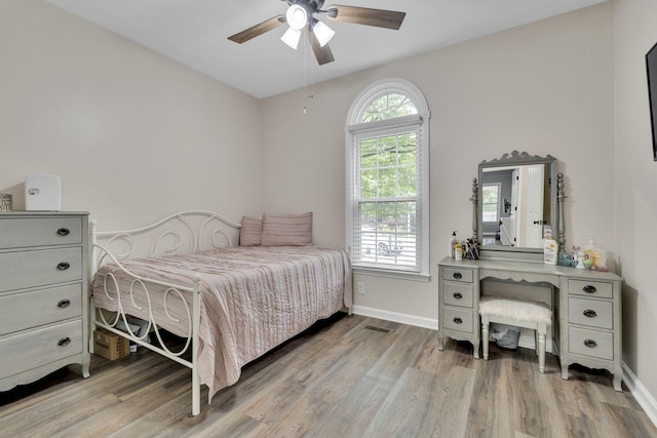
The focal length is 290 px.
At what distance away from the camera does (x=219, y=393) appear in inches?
72.0

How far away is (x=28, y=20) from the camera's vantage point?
6.77 feet

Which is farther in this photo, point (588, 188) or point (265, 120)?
point (265, 120)

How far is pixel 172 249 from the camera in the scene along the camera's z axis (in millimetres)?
2980

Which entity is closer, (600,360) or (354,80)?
(600,360)

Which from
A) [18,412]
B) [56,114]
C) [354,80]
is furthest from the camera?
[354,80]

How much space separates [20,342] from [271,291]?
1.46 metres

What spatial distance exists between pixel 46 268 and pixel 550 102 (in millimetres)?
3788

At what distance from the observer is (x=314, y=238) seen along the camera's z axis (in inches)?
139

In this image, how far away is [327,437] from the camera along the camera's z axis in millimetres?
1470

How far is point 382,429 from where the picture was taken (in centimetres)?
153

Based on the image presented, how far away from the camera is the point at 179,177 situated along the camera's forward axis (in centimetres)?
304

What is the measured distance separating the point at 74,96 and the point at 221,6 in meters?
1.35

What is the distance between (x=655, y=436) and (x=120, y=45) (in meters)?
4.47

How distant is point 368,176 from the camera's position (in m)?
3.23

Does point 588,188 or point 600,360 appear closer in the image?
point 600,360

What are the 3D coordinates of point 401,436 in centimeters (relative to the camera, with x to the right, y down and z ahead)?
(37, 110, 148)

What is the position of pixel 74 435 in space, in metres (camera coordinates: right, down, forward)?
(-1.27, 1.09, 1.46)

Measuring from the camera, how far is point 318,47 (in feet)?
6.93

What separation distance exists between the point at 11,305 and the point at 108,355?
796 mm

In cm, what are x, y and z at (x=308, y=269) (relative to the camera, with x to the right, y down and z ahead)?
(-18, 44, 258)

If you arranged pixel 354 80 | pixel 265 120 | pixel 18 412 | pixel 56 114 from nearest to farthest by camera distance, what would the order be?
pixel 18 412 < pixel 56 114 < pixel 354 80 < pixel 265 120

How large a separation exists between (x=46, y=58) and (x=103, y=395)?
7.86ft
